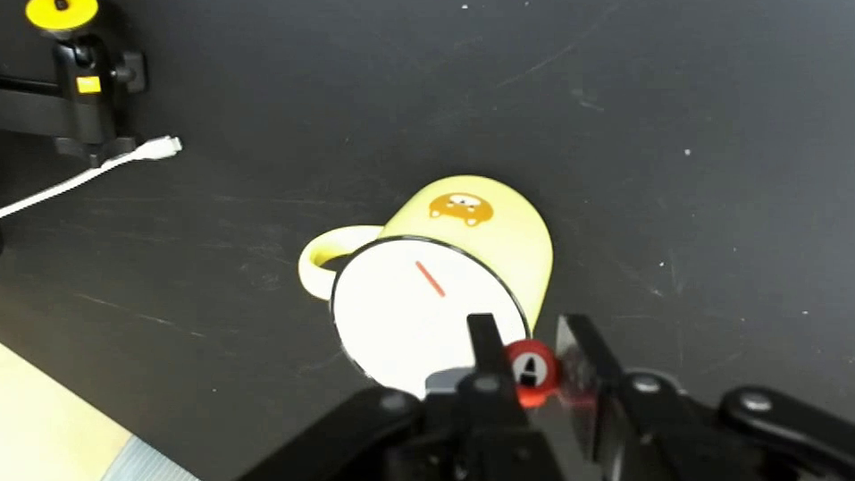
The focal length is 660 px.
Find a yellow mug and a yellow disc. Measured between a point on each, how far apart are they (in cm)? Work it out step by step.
Yellow mug: at (456, 260), depth ~ 27.2 cm
Yellow disc: at (63, 7), depth ~ 33.2 cm
Difference in the image plane ~ 23.4 cm
Depth difference = 33.2 - 27.2 = 6.0 cm
Straight-line distance = sqrt(difference in the image plane**2 + depth difference**2) = sqrt(23.4**2 + 6.0**2) = 24.2 cm
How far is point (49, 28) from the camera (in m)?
0.324
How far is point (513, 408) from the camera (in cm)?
11.9
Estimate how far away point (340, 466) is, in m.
0.101
